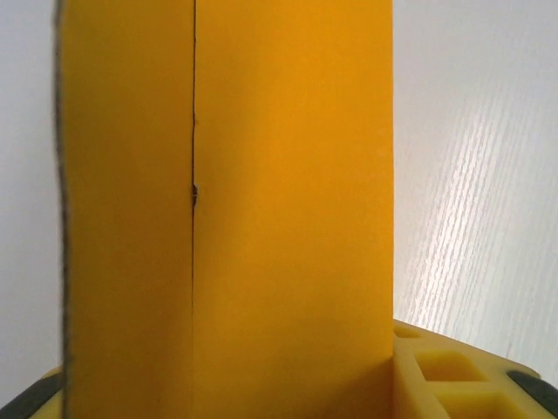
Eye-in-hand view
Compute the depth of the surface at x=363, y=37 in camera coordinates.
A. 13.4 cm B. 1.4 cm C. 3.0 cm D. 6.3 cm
D.
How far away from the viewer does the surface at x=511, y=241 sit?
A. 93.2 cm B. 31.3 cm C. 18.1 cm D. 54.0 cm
C.
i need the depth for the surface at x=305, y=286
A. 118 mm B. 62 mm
B.
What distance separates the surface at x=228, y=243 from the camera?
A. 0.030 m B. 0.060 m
B.
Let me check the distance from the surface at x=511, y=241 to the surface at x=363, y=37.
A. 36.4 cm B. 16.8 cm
B.
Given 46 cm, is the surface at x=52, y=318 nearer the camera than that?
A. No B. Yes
B.
